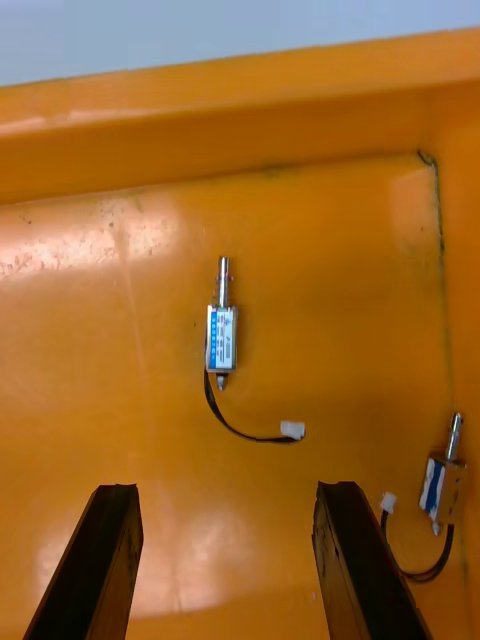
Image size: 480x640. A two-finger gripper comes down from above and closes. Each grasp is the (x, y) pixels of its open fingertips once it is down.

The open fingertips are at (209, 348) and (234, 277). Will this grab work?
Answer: No

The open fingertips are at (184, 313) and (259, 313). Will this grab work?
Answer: Yes

